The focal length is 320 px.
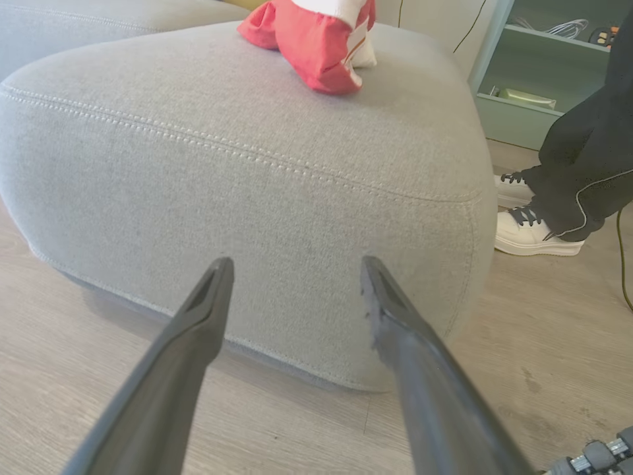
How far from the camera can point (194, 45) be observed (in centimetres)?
37.6

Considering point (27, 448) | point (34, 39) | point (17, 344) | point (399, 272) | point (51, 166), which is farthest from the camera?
point (34, 39)

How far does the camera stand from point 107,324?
1.578ft

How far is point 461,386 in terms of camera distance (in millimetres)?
63

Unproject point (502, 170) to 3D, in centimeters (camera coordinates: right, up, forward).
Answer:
(68.7, 24.8, 120.1)

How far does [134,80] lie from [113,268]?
205mm

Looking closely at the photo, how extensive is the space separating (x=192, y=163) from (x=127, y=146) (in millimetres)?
67

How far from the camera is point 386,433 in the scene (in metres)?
0.429

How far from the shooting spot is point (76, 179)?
0.300 metres

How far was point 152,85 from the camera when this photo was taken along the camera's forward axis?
290 millimetres

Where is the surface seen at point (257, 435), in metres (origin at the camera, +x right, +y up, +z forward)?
(-0.074, -0.246, 0.402)

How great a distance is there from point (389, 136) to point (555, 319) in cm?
61.1

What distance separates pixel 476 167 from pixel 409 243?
107 mm

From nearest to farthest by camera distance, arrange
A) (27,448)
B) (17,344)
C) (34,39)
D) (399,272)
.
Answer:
(399,272) → (27,448) → (17,344) → (34,39)

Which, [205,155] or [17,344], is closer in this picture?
[205,155]

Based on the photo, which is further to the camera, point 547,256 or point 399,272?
point 547,256

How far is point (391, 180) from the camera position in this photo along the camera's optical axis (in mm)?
249

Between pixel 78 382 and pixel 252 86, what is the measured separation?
0.437 meters

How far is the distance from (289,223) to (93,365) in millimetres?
384

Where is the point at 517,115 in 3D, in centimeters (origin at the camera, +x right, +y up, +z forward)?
(86.2, 52.6, 138.0)

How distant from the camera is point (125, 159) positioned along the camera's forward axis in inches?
10.90

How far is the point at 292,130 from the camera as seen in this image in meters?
0.263
